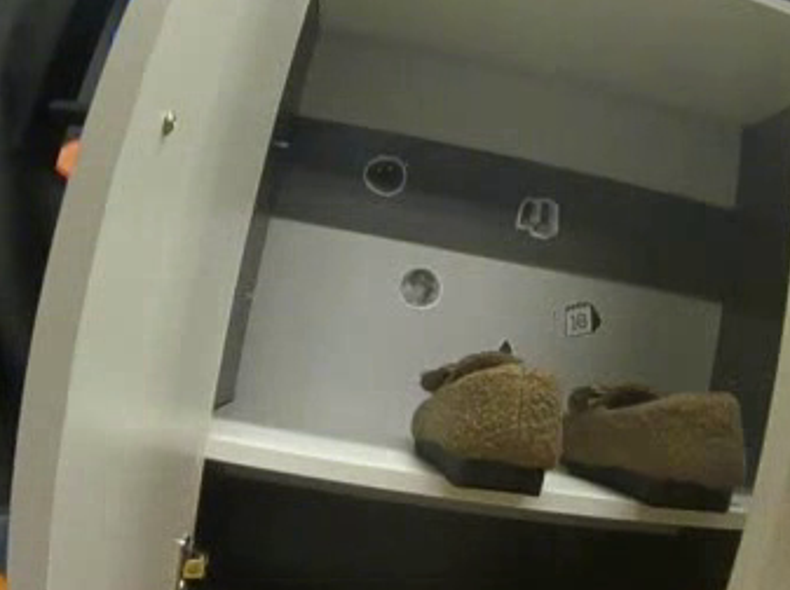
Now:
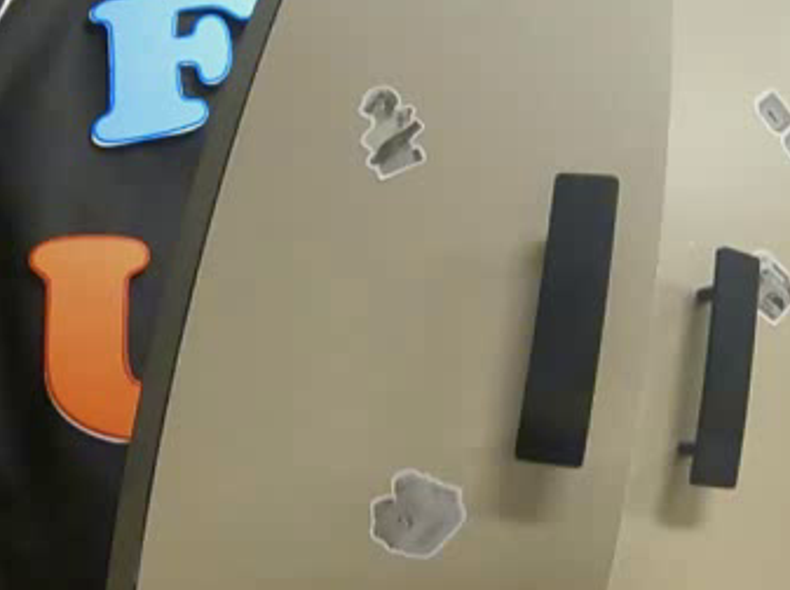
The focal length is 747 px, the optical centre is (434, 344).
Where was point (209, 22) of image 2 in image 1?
out of view
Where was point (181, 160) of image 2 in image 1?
hidden
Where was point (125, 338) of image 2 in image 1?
hidden
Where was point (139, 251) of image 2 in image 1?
hidden
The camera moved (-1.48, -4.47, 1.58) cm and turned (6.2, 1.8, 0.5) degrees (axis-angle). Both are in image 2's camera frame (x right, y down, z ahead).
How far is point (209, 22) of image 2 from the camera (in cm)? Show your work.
Match in image 1: out of view, so can't triangulate
Estimated depth: about 92.9 cm
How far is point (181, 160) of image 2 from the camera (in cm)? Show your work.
Match in image 1: hidden, so can't triangulate
Estimated depth: about 89.0 cm
